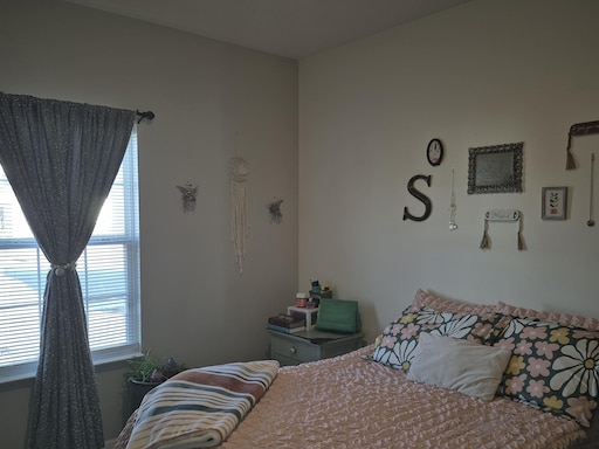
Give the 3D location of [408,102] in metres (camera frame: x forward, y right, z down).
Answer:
(3.33, 0.74, -0.82)

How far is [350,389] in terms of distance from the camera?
240cm

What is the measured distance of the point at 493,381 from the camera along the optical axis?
2.29 metres

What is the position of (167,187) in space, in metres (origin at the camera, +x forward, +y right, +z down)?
(3.36, -0.90, -0.25)

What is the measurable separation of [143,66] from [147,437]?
2355 mm

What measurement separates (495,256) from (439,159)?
2.33 feet

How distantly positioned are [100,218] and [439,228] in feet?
7.11

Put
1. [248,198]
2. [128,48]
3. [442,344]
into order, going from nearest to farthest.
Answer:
[442,344] < [128,48] < [248,198]

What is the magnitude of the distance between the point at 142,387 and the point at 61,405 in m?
0.45

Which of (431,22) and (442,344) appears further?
(431,22)

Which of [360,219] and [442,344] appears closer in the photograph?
[442,344]

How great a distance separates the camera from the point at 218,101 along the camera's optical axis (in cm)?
362

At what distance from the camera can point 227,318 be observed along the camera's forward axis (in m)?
3.71

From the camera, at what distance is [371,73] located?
355 centimetres

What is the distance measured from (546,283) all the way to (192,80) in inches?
103

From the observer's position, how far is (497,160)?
2859 mm

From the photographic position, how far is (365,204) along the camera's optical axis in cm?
362

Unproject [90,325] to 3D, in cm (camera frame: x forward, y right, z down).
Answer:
(310, -132, 64)

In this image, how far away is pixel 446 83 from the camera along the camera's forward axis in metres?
3.12

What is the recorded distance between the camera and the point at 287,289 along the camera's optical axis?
4.09m

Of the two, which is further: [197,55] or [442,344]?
[197,55]

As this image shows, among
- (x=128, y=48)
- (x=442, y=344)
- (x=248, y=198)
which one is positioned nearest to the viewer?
(x=442, y=344)

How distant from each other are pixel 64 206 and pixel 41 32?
1.01 metres
